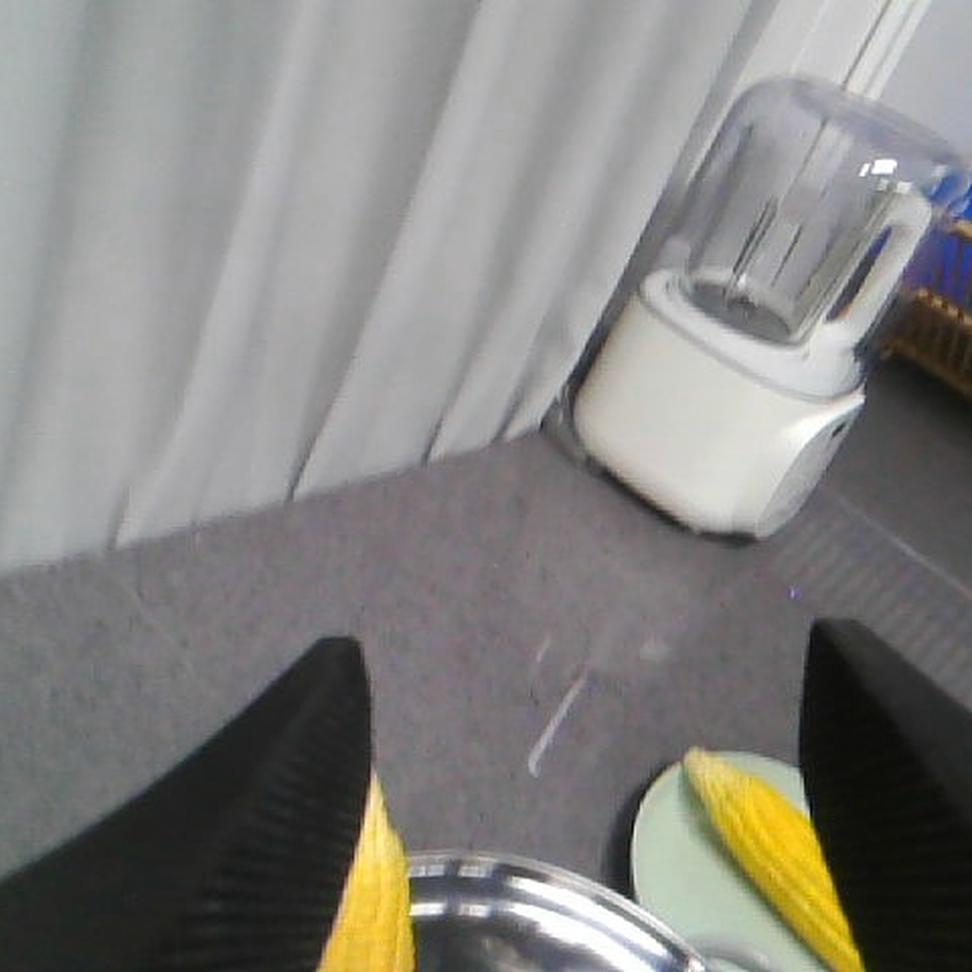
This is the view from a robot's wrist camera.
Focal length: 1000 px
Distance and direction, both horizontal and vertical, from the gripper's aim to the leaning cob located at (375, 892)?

2.4 inches left, then 6.1 inches down

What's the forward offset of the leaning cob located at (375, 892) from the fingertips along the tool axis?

4.8 inches

